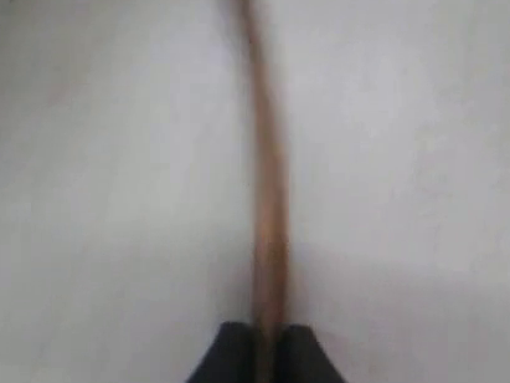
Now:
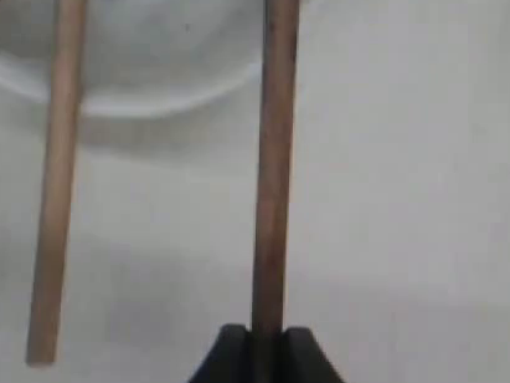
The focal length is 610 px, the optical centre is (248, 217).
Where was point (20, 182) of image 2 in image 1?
out of view
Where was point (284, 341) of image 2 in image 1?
on the gripper
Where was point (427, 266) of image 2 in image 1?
out of view
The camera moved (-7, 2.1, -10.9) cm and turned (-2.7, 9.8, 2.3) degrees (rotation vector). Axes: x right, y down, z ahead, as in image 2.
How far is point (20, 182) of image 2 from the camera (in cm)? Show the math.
Same point in image 1: out of view, so can't triangulate
Depth ≈ 20.8 cm
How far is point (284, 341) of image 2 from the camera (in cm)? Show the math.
Same point in image 1: it moves with the camera, so can't triangulate
Depth ≈ 10.8 cm
